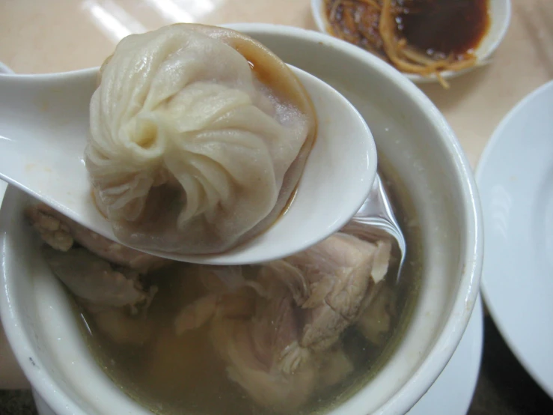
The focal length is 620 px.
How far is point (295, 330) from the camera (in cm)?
16.3
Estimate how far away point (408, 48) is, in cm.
20.8
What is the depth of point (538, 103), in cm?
19.5
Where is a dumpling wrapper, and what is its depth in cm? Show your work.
Location: (195, 138)
Opposite edges: (135, 246), (251, 40)
Apparent size = √((251 - 135)² + (246 - 40)²) = 236 px
True size ≈ 4.8 cm
Depth = focal length × true size / apparent size = 620 × 4.8 / 236 = 12.6 cm
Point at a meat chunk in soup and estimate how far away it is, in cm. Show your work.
Location: (289, 317)
Opposite edges: (223, 359), (389, 253)
Apparent size = √((389 - 223)² + (359 - 253)²) = 197 px
True size ≈ 5.2 cm
Depth = focal length × true size / apparent size = 620 × 5.2 / 197 = 16.4 cm
